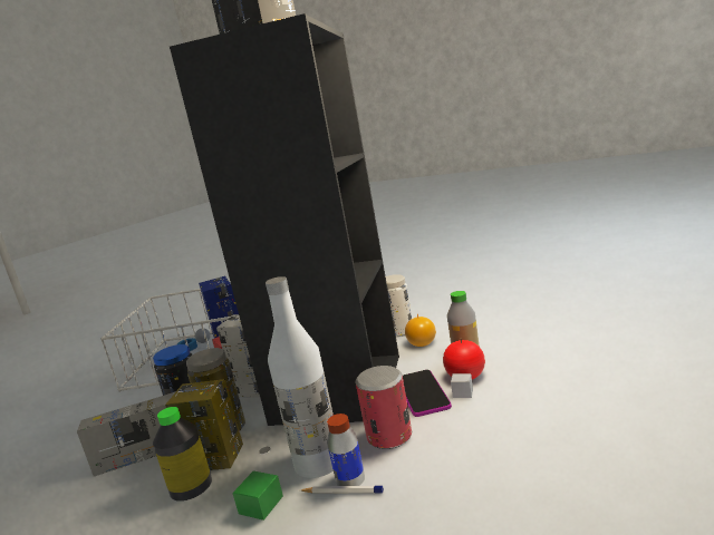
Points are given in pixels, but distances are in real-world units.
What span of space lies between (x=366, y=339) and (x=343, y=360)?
0.06 meters

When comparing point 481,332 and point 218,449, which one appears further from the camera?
point 481,332

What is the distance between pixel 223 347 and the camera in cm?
103.5

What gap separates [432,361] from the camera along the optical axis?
1.06 metres

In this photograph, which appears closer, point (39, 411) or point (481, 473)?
point (481, 473)

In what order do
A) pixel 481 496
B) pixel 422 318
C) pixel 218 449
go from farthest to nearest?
1. pixel 422 318
2. pixel 218 449
3. pixel 481 496

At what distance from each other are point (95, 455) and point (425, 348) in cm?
65.4

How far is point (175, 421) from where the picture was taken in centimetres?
77.0

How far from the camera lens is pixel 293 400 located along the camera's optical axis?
0.74 m

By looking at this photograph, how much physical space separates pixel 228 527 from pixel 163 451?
14.5cm

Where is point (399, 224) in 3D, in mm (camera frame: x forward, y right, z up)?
(2396, 197, 197)

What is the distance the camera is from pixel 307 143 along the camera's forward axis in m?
0.77

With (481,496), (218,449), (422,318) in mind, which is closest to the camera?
(481,496)

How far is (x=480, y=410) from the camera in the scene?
866 millimetres

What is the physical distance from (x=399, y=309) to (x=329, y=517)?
0.56 metres

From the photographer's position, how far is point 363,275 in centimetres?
95.8

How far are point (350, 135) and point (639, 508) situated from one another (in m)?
0.73

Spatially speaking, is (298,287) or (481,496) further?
(298,287)

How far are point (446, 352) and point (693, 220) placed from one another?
118.6 cm

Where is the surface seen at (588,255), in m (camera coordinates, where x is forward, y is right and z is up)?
(1.512, 0.671, 0.034)

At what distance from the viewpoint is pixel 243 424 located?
943mm

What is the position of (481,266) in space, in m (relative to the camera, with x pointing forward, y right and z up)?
(1.591, 0.379, 0.002)

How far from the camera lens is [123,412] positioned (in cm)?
89.2
